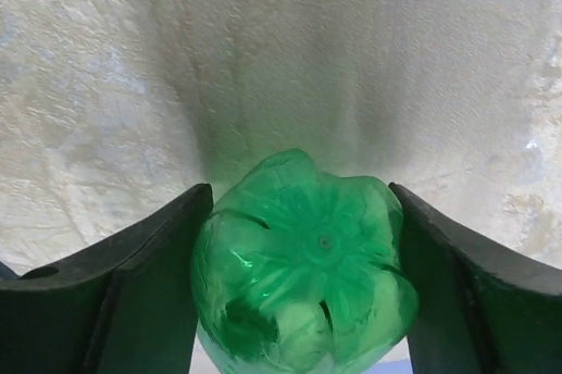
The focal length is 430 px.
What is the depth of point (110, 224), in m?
0.171
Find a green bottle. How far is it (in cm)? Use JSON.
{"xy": [303, 297], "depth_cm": 10.1}
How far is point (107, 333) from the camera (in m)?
0.070
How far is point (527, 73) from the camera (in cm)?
13.4
